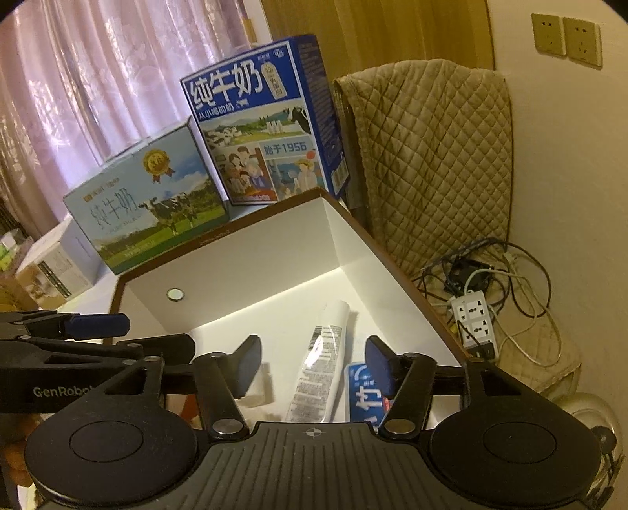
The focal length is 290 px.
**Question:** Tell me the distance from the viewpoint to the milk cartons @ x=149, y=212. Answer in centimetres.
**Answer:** 45.6 centimetres

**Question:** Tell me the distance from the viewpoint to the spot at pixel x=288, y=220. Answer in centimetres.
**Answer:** 30.4 centimetres

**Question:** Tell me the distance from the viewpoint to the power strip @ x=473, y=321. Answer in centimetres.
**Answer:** 52.2 centimetres

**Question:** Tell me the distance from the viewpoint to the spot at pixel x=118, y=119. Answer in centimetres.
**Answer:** 103.9 centimetres

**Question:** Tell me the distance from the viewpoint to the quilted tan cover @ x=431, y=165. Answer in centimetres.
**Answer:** 55.3 centimetres

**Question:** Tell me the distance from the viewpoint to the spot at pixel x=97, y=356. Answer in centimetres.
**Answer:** 10.1 centimetres

